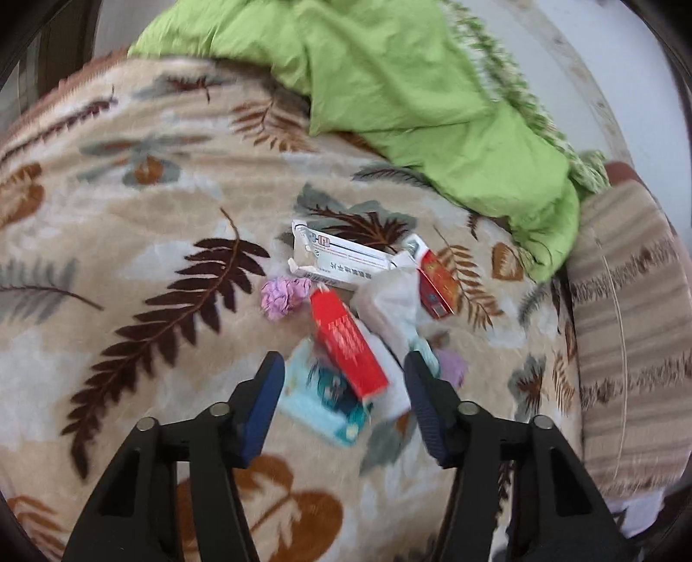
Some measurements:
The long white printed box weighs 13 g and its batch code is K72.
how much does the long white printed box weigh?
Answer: The long white printed box weighs 13 g.
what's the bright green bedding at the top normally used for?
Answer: It's normally used to cover someone and keep them warm in bed.
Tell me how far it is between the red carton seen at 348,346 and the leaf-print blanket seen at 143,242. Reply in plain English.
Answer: The distance of the red carton seen at 348,346 from the leaf-print blanket seen at 143,242 is about 17.7 cm.
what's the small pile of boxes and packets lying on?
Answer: It's lying on a beige fabric cover with a leaf print.
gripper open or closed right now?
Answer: The gripper is open.
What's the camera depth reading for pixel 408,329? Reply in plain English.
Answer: The depth of pixel 408,329 is 18.8 cm.
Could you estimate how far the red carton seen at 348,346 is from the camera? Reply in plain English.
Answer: Looking through the camera, the red carton seen at 348,346 is about 15.7 cm away.
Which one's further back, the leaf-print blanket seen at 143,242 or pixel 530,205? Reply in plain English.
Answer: Of the leaf-print blanket seen at 143,242 and pixel 530,205, the one sitting further away is pixel 530,205.
